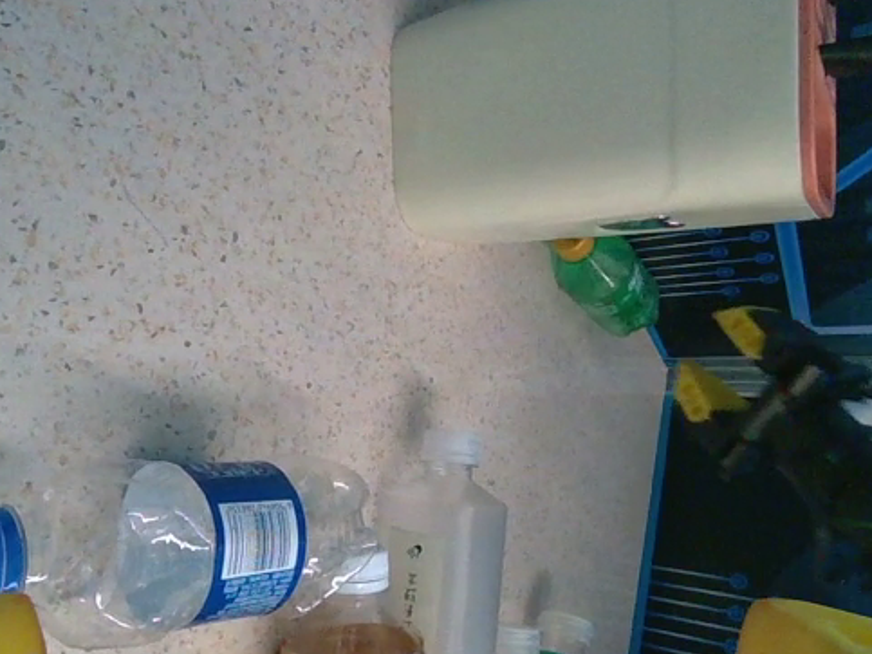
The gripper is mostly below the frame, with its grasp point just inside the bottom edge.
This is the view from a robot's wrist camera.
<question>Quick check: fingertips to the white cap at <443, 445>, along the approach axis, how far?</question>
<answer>Around 25.2cm</answer>
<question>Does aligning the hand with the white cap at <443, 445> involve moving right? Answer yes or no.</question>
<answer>Yes</answer>
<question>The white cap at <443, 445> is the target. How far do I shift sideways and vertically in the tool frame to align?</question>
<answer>Right by 2.9cm / down by 13.1cm</answer>
